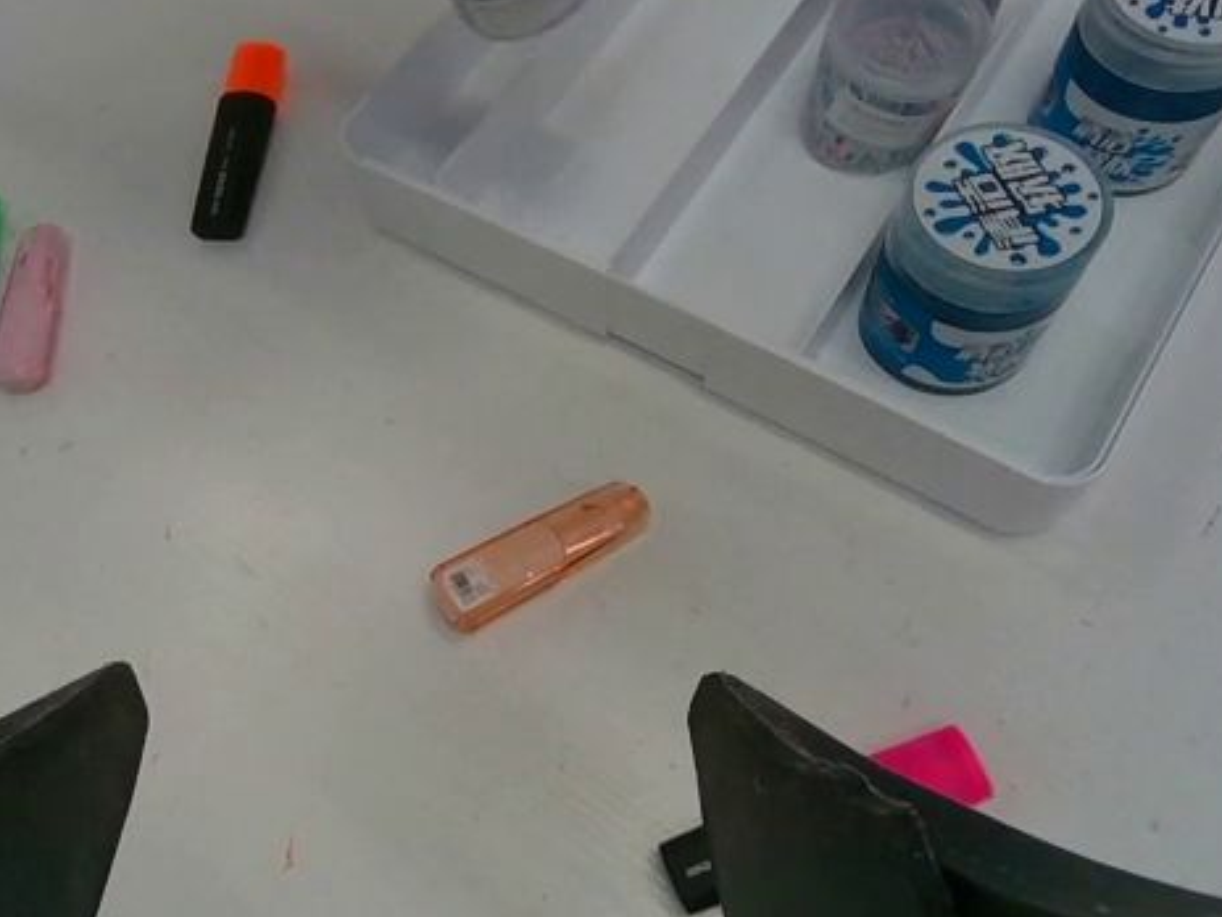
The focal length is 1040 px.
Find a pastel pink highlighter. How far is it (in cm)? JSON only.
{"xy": [32, 301], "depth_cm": 45.1}
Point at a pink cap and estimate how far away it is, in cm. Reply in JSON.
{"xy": [941, 760], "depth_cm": 32.7}
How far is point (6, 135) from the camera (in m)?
0.51
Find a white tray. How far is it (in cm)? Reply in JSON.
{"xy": [612, 167], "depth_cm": 44.5}
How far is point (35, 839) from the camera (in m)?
0.11
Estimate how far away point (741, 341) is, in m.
0.37
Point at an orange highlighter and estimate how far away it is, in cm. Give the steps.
Location: (530, 557)
Opposite edges: (441, 605), (646, 502)
Span in the image = sqrt((646 - 441)**2 + (605 - 502)**2) = 229 px
Actual span ~ 8.4 cm
Depth = focal length * actual span / span in the image = 1040 * 8.4 / 229 = 38.1 cm
